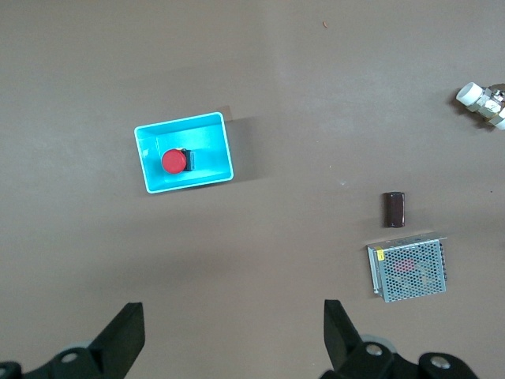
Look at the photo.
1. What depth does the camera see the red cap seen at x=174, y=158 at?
48.4cm
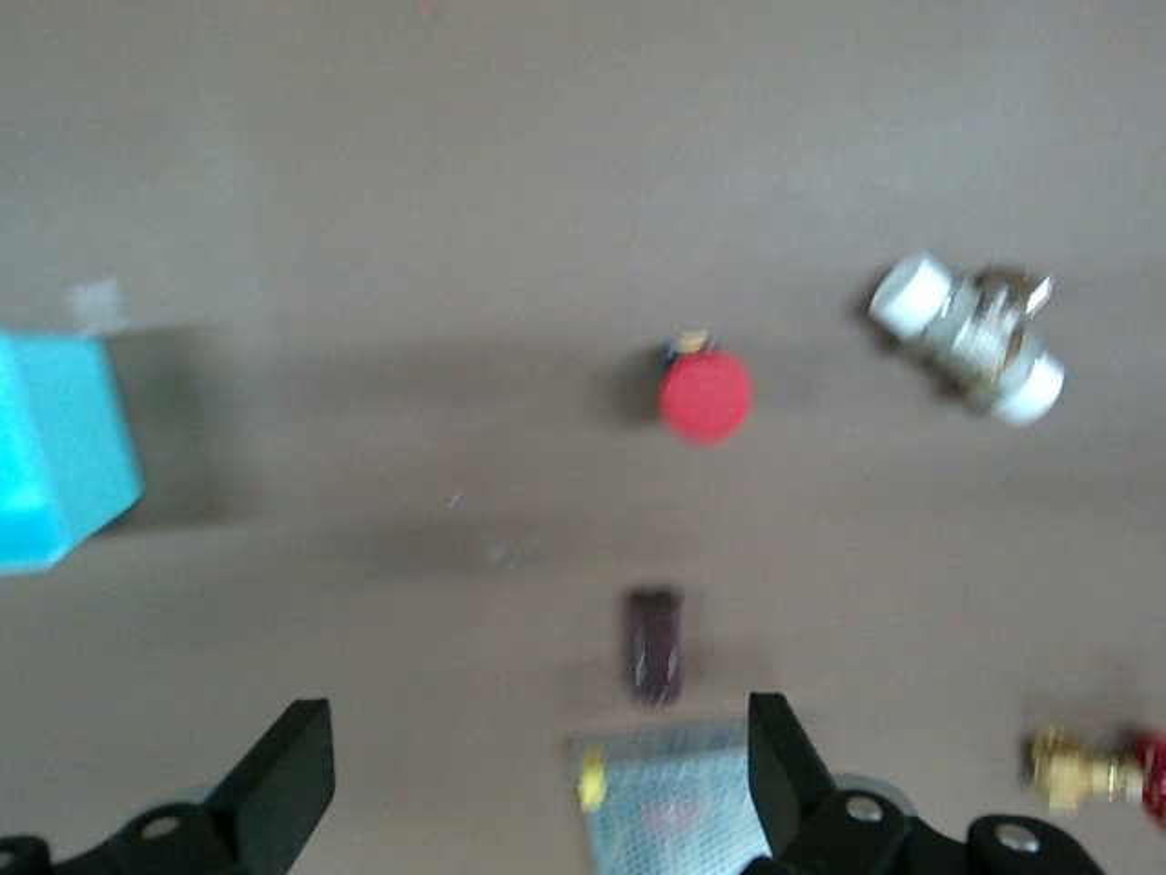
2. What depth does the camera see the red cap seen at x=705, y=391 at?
30.7cm
